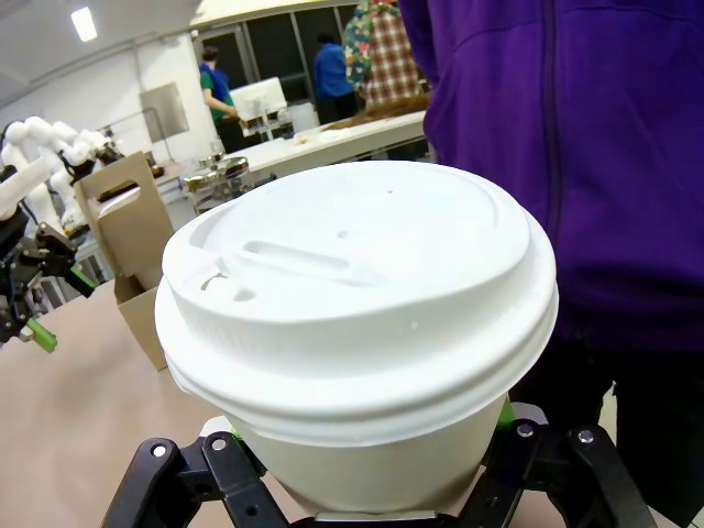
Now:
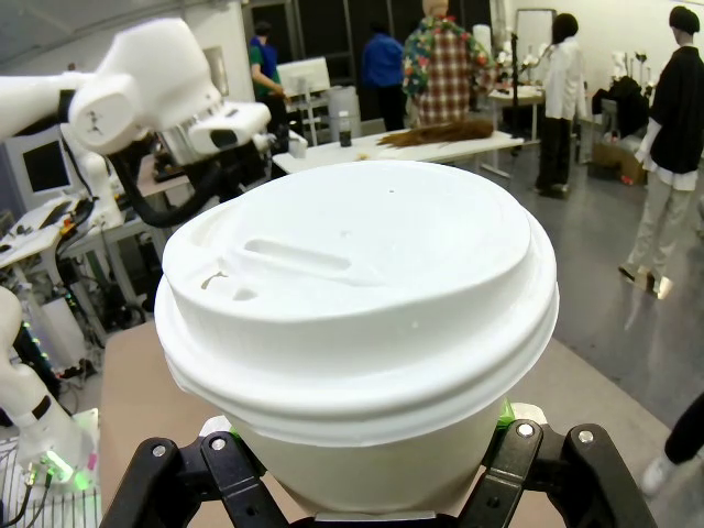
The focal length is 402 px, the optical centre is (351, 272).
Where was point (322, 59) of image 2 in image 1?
[276, 79]
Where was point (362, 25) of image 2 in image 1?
[311, 41]
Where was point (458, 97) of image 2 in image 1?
[405, 78]
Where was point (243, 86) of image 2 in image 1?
[202, 119]
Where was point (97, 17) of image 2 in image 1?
[51, 65]
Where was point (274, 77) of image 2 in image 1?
[227, 100]
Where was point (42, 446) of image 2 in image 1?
out of view
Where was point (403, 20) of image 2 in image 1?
hidden
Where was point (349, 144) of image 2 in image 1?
[292, 136]
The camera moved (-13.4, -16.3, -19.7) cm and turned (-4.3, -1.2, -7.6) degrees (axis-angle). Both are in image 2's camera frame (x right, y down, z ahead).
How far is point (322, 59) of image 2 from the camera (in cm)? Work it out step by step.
Same point in image 1: (276, 79)
Lens distortion: too large to triangulate
Depth by eye ≈ 460.0 cm
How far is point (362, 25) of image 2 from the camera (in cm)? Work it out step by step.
Same point in image 1: (311, 41)
Lens distortion: too large to triangulate
Depth by eye ≈ 569.7 cm
